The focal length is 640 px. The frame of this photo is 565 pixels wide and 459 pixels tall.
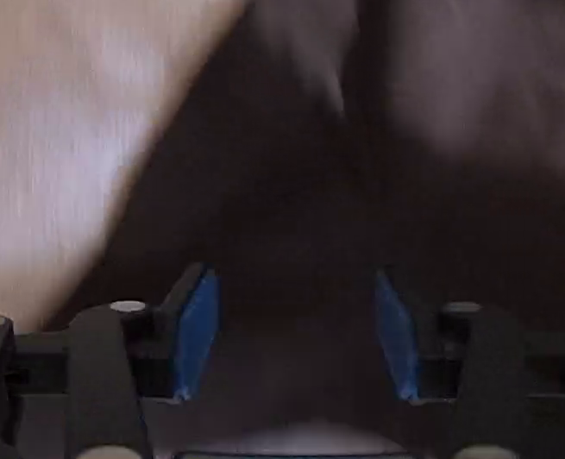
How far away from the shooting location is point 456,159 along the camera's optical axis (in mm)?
277

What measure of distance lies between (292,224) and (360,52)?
95 millimetres

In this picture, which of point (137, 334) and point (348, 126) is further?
point (348, 126)

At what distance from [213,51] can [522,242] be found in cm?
17.2

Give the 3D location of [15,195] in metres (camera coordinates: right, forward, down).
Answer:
(-0.127, 0.286, -0.013)

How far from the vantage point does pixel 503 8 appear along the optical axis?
30.9cm

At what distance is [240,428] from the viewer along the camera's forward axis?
0.239 metres

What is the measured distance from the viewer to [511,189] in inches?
10.64

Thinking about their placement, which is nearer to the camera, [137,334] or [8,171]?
[137,334]

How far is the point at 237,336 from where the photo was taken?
249 millimetres

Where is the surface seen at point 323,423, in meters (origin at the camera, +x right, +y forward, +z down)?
(0.015, 0.241, 0.076)

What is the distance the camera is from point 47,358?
0.296ft

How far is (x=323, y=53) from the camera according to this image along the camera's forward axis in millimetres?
300

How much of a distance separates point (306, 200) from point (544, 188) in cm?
10.7

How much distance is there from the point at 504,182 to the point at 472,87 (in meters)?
0.052

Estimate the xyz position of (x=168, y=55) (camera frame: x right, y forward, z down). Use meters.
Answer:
(-0.058, 0.309, -0.086)

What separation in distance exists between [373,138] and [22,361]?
217 mm

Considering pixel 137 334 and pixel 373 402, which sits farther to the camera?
pixel 373 402

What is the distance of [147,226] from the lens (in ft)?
0.896

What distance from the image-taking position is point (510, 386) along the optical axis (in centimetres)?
7.9

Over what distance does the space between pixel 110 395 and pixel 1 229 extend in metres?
0.230
